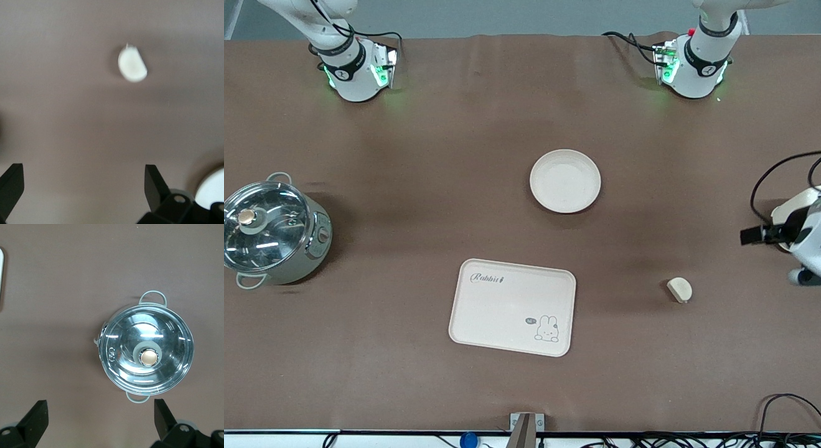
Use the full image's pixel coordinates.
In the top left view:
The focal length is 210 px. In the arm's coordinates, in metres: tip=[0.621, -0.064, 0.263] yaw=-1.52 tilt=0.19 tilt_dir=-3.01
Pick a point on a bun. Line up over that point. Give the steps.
Bun: at (132, 65)
Spot straight below the gripper: (89, 92)
Gap right in the picture ≈ 0.080 m
Gap up in the picture ≈ 0.060 m
Picture right, in the arm's axes = (cos(yaw), sin(yaw)) = (cos(-1.52), sin(-1.52)) = (0.051, -0.999)
Picture up, in the arm's axes = (-sin(yaw), cos(yaw)) = (0.999, 0.051)
Move = gap right × picture right + gap up × picture up = 0.080 × (0.051, -0.999) + 0.060 × (0.999, 0.051) = (0.064, -0.077) m
New position = tip + move = (0.621, -0.064) + (0.064, -0.077) = (0.685, -0.141) m
Distance to move = √(0.064² + (-0.077)²) = 0.100 m
Lined up before moving (within 0.02 m)? 0.100 ≥ 0.02, so no
